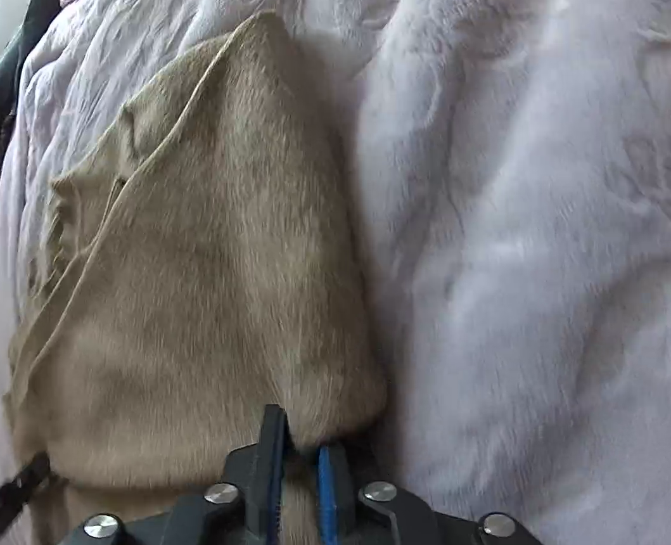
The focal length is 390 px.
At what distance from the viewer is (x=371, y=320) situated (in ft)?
0.348

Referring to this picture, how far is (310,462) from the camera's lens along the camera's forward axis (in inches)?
3.91

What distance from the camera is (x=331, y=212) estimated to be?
109 millimetres

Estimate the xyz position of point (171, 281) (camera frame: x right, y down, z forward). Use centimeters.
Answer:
(-6.6, 0.2, 14.8)

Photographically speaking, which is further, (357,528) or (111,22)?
(111,22)

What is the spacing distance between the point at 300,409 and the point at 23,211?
20.88 inches

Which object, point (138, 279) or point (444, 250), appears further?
point (138, 279)

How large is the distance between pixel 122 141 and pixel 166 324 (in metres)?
0.112

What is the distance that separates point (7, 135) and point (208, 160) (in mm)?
768

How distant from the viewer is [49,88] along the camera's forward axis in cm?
32.8

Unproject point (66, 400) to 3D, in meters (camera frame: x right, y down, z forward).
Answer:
(-0.188, 0.085, 0.214)

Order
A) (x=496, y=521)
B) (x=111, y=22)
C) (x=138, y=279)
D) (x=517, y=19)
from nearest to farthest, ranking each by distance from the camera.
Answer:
1. (x=496, y=521)
2. (x=517, y=19)
3. (x=138, y=279)
4. (x=111, y=22)

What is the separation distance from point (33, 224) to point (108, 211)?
0.675 feet

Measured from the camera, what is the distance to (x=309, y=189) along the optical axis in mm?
110

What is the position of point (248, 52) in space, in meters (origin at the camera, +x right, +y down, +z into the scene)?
(-0.030, -0.085, 0.129)

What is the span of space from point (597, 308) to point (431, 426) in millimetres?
49

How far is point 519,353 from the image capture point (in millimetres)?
79

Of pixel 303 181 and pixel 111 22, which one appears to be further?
pixel 111 22

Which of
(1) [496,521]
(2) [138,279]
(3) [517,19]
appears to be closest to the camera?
(1) [496,521]

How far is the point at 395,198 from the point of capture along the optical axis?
0.100 m

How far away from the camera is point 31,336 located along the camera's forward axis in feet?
0.851

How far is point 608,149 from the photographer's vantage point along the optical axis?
0.220 ft

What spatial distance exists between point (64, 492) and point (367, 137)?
321mm
